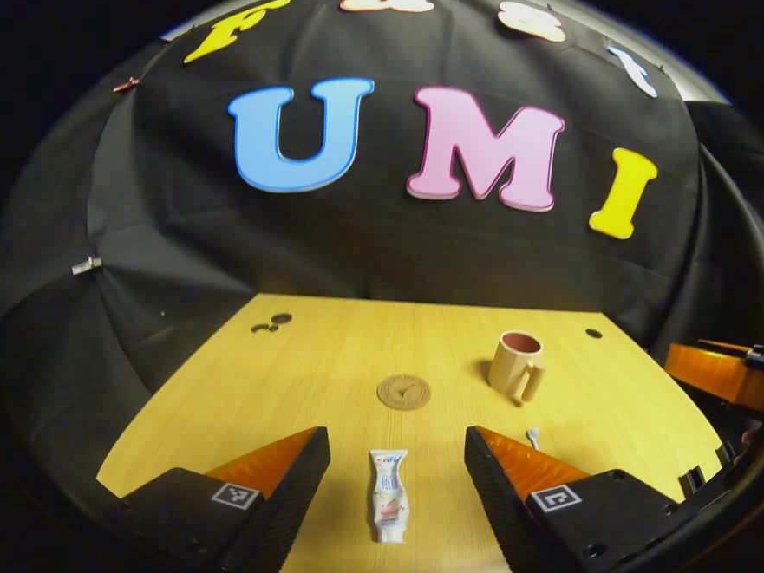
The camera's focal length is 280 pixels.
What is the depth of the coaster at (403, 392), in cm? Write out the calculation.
Physical span ≈ 9.1 cm
Edges: (375, 392), (430, 392)
Span in pixels = 430 - 375 = 55 px
Depth = focal length * physical span / span in pixels = 280 * 9.1 / 55 = 46.3 cm
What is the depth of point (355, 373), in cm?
48.1
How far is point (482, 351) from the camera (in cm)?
57.2
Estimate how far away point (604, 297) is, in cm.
71.4
